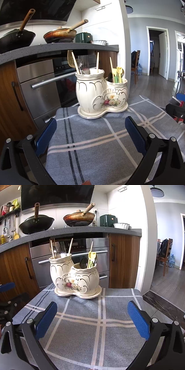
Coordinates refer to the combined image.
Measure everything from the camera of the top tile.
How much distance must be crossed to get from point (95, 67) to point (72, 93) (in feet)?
0.859

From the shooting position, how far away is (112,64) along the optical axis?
949 millimetres

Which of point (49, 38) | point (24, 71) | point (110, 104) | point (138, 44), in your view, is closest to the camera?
point (110, 104)

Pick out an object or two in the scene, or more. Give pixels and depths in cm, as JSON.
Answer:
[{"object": "painted flower spray", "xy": [111, 102], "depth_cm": 26.7}, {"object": "grey plaid cloth", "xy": [94, 142], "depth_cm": 20.0}]

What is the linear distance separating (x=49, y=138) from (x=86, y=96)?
16.4 centimetres

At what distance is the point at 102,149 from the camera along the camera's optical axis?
17.8 cm

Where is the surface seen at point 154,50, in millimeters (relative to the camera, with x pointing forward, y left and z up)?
(3264, -3195, 2149)

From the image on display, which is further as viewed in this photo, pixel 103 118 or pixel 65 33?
pixel 65 33

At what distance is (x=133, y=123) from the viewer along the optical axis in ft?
0.295

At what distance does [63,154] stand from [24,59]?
1.498 feet

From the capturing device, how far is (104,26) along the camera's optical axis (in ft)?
2.995

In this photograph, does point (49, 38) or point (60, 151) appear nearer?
point (60, 151)

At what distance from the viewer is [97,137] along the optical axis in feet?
0.711

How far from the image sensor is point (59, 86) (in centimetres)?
49.4

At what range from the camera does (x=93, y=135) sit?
0.728 ft

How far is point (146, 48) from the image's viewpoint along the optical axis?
8.495 ft

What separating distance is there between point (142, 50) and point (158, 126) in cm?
349.6

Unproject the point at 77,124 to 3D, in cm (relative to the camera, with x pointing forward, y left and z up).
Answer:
(26.7, 4.9, -10.1)
